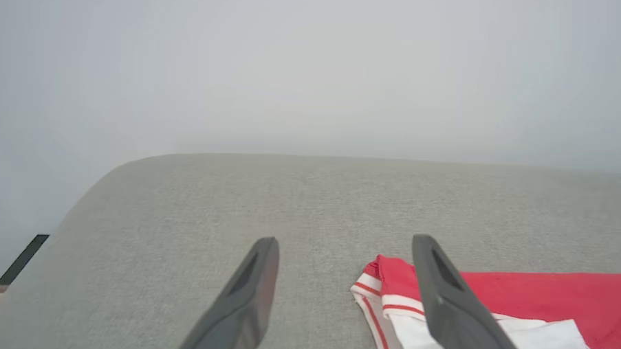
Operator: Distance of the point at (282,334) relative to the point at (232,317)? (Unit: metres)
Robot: Roughly 0.21 metres in a straight line.
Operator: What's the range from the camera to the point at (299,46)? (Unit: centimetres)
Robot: 55 centimetres from the camera.
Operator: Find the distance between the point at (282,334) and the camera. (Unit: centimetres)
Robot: I'd estimate 26 centimetres.
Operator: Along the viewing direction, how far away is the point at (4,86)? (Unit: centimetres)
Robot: It's roughly 61 centimetres from the lens.
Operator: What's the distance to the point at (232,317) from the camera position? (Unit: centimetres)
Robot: That's 7 centimetres.
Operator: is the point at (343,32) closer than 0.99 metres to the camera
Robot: Yep.
